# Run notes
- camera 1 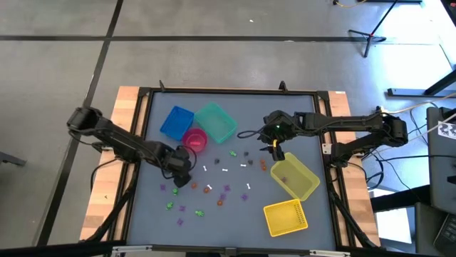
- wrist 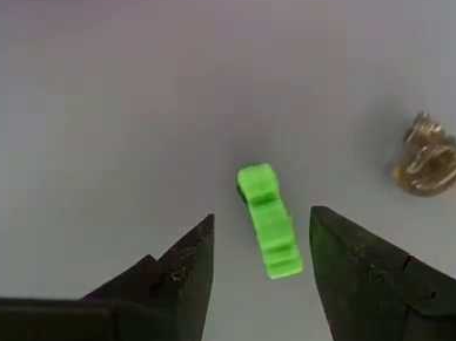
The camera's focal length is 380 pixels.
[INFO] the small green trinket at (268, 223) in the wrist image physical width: 1 centimetre
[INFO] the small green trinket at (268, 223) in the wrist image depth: 11 centimetres
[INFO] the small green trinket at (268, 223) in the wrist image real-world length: 4 centimetres
